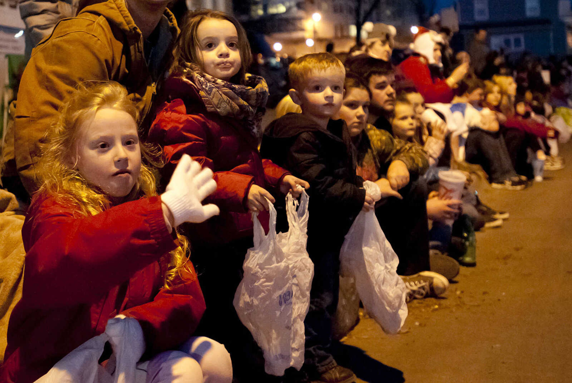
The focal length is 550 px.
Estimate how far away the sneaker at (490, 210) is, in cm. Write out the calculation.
Edge pixels: (475, 196), (509, 216)
True span across the line of sight ≈ 38.5 cm
Span in pixels = √((509 - 475)² + (216 - 196)²) = 39 px
Distance from the camera = focal length × true span / span in pixels = 550 × 38.5 / 39 = 542.9 cm
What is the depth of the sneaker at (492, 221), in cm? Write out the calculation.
Edge pixels: (484, 221), (502, 221)
True span across the line of sight ≈ 17.4 cm
Span in pixels = 502 - 484 = 18 px
Distance from the camera = focal length × true span / span in pixels = 550 × 17.4 / 18 = 531.7 cm
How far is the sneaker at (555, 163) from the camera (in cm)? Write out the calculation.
Edge pixels: (544, 164), (563, 164)
True span across the line of sight ≈ 27.7 cm
Span in pixels = 563 - 544 = 19 px
Distance from the camera = focal length × true span / span in pixels = 550 × 27.7 / 19 = 801.8 cm
